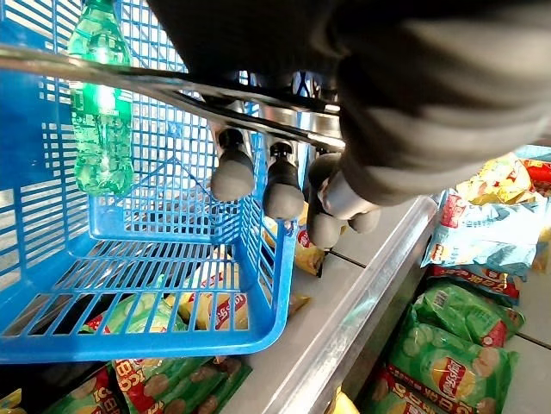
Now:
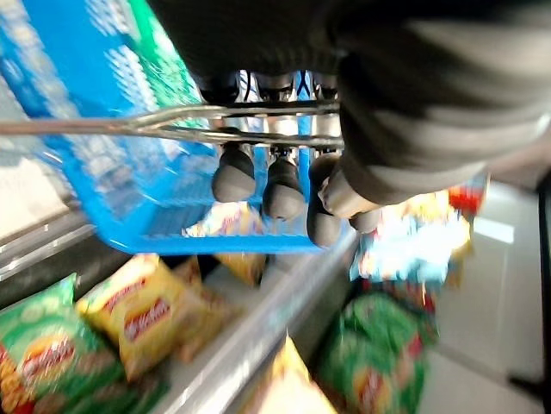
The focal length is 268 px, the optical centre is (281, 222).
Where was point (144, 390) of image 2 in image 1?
[230, 372]
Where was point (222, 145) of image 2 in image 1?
on the gripper
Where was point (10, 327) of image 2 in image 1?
[119, 321]
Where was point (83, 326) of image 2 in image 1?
[175, 317]
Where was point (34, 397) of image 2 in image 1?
[143, 378]
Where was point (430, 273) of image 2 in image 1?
[514, 256]
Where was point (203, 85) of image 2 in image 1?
on the gripper
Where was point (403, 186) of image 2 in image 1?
on the gripper
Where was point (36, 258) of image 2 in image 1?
hidden
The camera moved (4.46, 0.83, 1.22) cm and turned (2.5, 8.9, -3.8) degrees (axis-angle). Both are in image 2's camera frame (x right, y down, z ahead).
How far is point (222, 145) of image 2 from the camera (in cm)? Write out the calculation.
In image 1: it moves with the camera, so can't triangulate
Depth ≈ 12.4 cm
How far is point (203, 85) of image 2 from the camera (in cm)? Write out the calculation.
In image 1: it moves with the camera, so can't triangulate
Depth ≈ 9.9 cm
